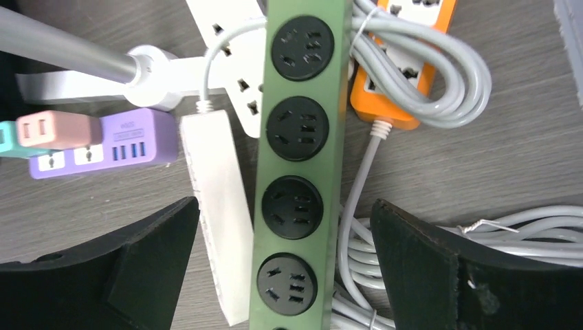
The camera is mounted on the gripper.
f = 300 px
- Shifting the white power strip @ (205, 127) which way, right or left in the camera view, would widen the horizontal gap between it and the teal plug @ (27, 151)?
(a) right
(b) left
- a
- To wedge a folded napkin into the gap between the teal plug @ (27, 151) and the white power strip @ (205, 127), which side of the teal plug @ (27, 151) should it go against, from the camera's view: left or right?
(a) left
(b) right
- b
